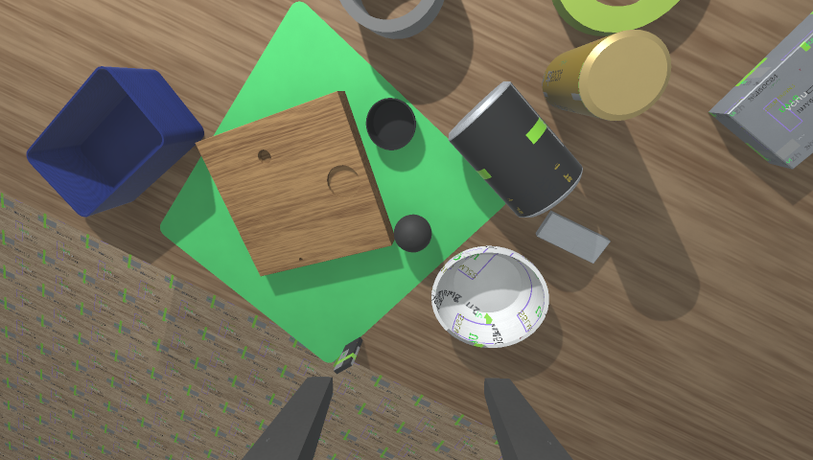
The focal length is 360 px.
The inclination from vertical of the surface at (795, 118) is 90°.
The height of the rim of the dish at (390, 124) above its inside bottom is 0.6 inches.
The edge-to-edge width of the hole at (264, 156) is 0.6 inches.
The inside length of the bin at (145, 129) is 6.4 inches.
